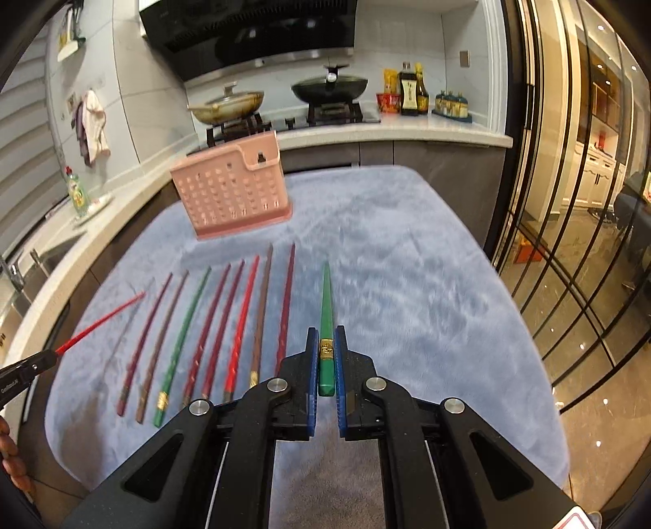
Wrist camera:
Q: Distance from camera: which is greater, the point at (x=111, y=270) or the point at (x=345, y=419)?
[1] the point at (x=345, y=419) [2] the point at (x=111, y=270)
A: 2
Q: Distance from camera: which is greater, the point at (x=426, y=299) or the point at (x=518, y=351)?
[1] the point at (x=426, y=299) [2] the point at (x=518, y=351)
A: 1
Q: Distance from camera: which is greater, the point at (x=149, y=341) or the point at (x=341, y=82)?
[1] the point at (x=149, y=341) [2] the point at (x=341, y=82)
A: 2
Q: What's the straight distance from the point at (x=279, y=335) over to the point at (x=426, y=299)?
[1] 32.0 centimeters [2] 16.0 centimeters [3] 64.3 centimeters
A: 2
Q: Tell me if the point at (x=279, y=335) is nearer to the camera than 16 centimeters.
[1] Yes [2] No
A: 2
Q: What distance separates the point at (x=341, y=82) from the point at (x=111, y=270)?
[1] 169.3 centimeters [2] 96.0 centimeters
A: 2
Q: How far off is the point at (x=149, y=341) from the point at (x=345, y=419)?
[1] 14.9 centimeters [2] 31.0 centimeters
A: 2
